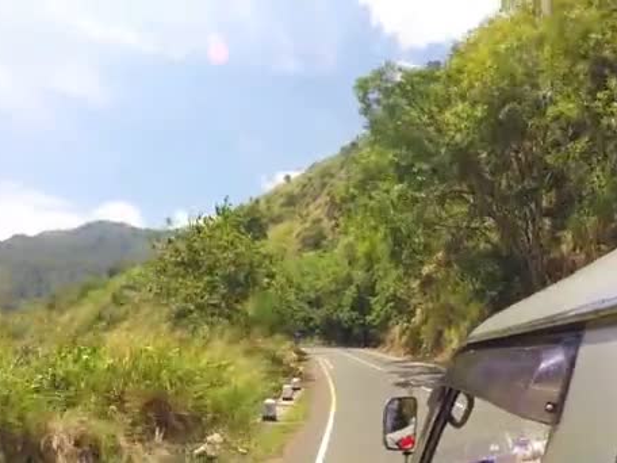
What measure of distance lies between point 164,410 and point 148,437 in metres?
0.60

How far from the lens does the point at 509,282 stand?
3651 cm

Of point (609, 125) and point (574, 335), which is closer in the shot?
point (574, 335)

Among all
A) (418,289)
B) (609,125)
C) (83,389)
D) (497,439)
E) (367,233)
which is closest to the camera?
(497,439)

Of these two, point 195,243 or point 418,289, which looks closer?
point 195,243

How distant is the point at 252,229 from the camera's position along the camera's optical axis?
1555 inches

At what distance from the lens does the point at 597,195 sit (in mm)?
29075

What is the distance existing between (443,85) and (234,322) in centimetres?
1059

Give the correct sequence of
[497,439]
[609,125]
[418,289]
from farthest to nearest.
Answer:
1. [418,289]
2. [609,125]
3. [497,439]

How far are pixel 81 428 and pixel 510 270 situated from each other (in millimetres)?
26646

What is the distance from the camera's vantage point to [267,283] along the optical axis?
33.6m

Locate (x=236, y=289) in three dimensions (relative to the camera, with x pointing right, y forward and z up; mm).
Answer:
(-2257, 30985, -1793)

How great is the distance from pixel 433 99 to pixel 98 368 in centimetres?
2201

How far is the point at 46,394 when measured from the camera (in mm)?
11312

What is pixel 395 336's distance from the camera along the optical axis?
225 feet

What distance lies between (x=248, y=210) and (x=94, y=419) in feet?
97.3

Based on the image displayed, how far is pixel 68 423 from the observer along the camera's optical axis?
1118 centimetres

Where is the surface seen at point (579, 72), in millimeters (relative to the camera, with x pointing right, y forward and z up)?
(7481, 27778, 4388)

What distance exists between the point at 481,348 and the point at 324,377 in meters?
34.4

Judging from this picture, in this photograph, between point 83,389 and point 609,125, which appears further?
point 609,125

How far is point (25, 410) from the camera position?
35.3 feet

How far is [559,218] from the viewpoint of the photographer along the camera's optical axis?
32570 mm

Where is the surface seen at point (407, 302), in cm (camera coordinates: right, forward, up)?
(626, 6299, -447)
